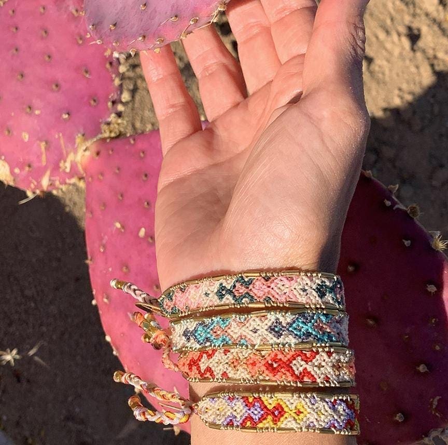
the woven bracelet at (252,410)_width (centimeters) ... 1.1
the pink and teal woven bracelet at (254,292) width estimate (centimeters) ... 1.1
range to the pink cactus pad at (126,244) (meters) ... 0.334
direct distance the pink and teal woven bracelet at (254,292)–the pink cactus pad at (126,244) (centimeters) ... 10.3
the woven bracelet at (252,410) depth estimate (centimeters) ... 23.9
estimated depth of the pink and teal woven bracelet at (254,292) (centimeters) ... 24.4
